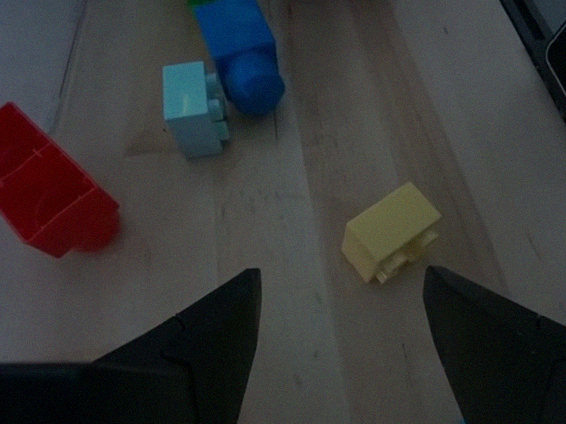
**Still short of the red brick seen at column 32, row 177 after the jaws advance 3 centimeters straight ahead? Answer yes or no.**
yes

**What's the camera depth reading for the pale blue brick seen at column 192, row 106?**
about 17 centimeters

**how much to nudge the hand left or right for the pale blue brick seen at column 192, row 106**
left: 6 centimeters

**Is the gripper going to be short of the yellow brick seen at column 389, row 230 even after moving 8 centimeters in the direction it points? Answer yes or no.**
no

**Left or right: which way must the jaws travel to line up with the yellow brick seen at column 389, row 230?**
right

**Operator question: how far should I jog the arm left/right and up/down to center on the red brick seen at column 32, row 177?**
left: 12 centimeters; up: 2 centimeters

